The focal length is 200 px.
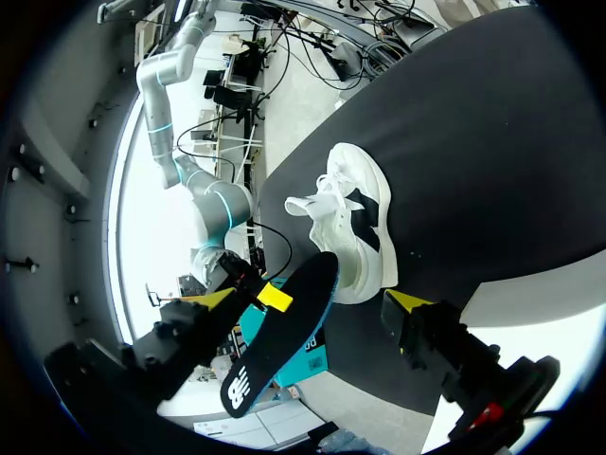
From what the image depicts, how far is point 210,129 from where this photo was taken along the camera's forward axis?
311.0cm

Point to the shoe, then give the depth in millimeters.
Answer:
[355, 223], 291 millimeters

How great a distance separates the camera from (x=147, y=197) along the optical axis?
8.075ft

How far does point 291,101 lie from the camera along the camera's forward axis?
2225mm

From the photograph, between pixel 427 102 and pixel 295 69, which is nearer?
pixel 427 102

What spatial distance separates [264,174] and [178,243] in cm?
175.4

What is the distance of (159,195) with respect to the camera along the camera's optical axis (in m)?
2.587

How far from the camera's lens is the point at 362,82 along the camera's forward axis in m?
0.899

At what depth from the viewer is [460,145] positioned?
20.7cm

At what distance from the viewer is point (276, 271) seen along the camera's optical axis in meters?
0.747

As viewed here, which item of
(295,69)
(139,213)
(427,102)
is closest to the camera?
(427,102)

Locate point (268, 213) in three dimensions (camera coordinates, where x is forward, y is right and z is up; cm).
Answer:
(80.3, -15.9, 3.7)

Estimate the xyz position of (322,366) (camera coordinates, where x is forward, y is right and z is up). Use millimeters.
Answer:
(475, 43, -421)

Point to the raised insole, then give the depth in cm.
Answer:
(279, 332), 20.0 cm

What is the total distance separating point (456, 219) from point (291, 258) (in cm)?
50.7

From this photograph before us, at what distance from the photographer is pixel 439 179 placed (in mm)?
244

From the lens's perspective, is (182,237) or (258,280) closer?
(258,280)

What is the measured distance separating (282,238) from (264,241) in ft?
0.615

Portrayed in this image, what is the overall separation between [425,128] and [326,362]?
0.623 metres
